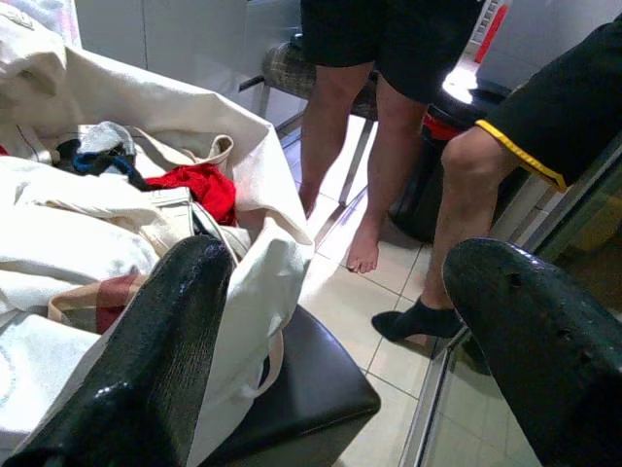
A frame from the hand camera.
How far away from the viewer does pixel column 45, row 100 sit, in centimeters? 40.0 cm
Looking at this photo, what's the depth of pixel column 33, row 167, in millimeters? 318 mm
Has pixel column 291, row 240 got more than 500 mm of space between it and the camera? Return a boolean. false
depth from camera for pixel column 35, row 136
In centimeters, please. 39.6 cm
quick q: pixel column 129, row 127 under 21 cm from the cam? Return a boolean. false
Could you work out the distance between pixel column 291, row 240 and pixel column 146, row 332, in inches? 9.6 in
